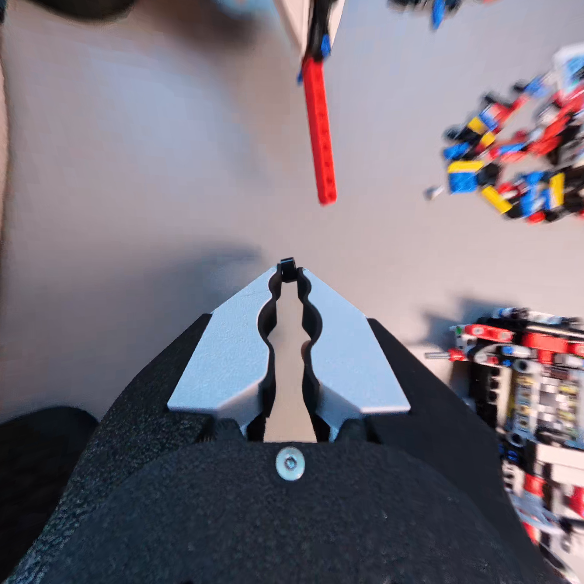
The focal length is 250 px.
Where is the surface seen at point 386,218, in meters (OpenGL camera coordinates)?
(0.072, 0.056, -0.186)

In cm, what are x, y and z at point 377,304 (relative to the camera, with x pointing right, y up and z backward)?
(6.3, -0.9, -18.1)

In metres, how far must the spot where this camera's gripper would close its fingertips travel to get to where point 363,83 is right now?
0.17

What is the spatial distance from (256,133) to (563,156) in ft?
0.75

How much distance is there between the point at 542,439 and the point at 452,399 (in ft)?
0.38

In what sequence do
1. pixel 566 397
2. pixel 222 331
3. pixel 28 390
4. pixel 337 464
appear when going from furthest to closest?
pixel 28 390 > pixel 566 397 > pixel 222 331 > pixel 337 464

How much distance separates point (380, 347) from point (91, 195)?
231mm

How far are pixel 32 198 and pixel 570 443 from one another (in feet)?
1.29

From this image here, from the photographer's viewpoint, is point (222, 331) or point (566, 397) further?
point (566, 397)

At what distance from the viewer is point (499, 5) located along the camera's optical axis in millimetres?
200

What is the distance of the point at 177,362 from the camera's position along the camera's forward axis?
0.08 m

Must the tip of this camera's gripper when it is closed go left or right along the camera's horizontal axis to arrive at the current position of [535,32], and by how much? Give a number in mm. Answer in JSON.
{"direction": "right", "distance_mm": 197}

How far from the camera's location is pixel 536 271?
0.18 meters

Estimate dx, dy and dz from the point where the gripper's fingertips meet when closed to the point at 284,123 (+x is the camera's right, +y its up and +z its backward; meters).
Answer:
(-0.006, 0.118, -0.040)

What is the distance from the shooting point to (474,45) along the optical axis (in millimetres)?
198

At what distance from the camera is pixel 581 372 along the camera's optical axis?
143mm

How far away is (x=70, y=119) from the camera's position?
193mm

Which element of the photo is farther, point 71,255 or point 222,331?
point 71,255

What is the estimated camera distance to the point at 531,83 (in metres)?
0.19

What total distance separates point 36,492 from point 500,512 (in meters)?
0.23

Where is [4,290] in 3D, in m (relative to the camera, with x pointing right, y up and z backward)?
(-0.212, 0.001, -0.181)

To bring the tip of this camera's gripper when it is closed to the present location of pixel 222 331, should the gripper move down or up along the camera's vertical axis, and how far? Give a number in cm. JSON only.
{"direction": "down", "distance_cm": 2.9}

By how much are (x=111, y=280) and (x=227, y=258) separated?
8.7 cm

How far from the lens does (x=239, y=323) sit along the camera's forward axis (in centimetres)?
9.2

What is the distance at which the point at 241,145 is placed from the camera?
0.19 m

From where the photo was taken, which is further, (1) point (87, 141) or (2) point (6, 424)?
(1) point (87, 141)

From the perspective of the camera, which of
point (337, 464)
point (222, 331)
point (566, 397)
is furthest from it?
point (566, 397)
